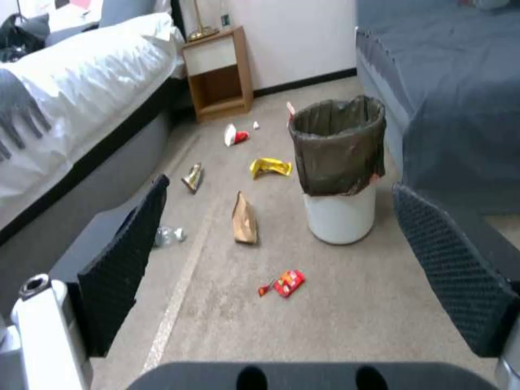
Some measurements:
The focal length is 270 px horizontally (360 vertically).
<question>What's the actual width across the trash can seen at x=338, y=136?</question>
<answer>~21.2 cm.</answer>
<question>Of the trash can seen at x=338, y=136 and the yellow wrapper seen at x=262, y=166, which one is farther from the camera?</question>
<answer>The yellow wrapper.</answer>
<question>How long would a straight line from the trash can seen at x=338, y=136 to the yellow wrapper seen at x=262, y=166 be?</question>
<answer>~55.9 cm.</answer>
